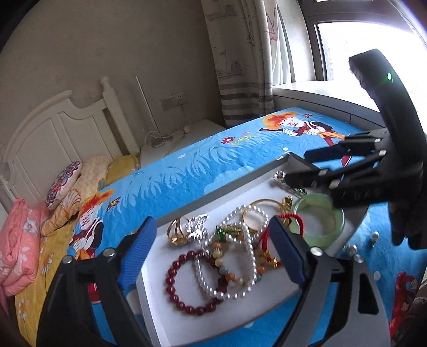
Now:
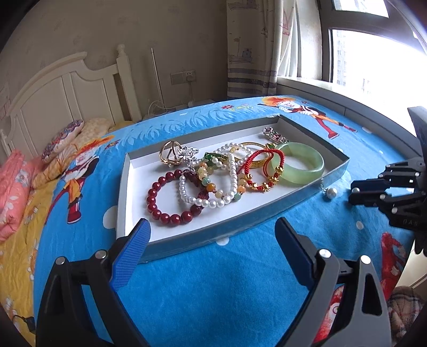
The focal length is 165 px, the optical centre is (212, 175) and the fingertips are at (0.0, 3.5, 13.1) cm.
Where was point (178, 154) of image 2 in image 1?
[187, 232]
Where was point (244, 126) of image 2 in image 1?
[252, 177]
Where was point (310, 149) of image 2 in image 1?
[328, 199]
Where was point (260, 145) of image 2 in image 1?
[274, 201]
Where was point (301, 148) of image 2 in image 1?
[319, 198]
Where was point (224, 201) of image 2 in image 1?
[245, 292]
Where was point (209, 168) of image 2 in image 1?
[223, 245]
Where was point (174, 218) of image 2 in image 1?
[199, 310]
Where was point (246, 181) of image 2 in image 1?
[265, 259]
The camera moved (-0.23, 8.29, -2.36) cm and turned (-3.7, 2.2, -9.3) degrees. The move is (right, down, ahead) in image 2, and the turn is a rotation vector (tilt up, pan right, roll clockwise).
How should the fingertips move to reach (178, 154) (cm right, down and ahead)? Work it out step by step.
Same point in image 1: (187, 232)
Lens distortion: small
With the camera's turn undone = (187, 232) rotated by (3.7, -2.2, 9.3) degrees = (173, 216)
Disparity in y = 216 - 154 = 62 px
Pixels from centre = 216 - 175 = 41 px
Depth = (focal length · move down - pixels from centre · move ahead) / disparity = (165 · 8.29 - 41 · (-2.36)) / 62 = (1367.85 - (-96.76)) / 62 = 1464.61 / 62 = 23.6 cm
Right of the camera = (x - centre x) · depth / focal length = (178 - 212) · 23.6 / 165 = -4.9 cm
Down from the camera = (y - centre y) · depth / focal length = (154 - 175) · 23.6 / 165 = -3.0 cm
Offset = (right, down, depth) - fingertips = (-4.9, -3.0, 23.6) - (0.0, 3.5, 13.1) = (-4.9, -6.5, 10.5) cm
If I closed now, would that point be between the fingertips? no
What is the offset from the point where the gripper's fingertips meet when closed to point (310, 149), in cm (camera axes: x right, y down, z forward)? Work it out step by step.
Same point in image 1: (328, 199)
Lens distortion: too large to triangulate
Estimated depth ≈ 21.1 cm
Right of the camera ≈ 14.5 cm
Down from the camera ≈ -3.8 cm
Offset = (right, down, depth) - fingertips = (14.5, -3.8, 21.1) - (0.0, 3.5, 13.1) = (14.5, -7.3, 8.0) cm
If I closed now, would that point be between the fingertips? no
